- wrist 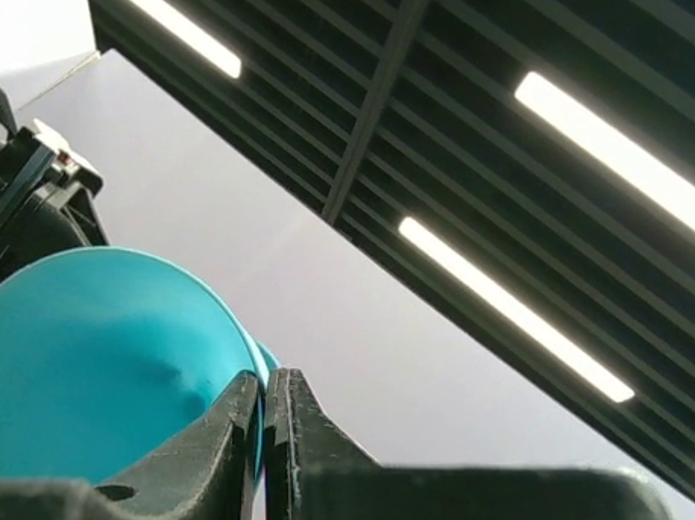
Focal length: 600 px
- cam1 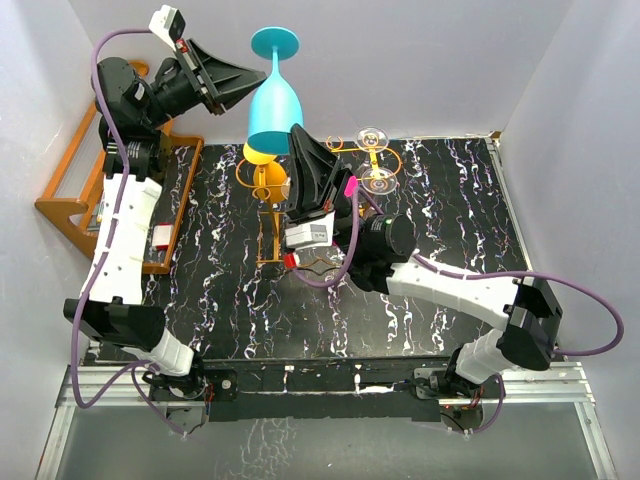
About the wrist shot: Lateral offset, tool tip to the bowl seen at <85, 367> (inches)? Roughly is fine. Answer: 2 left
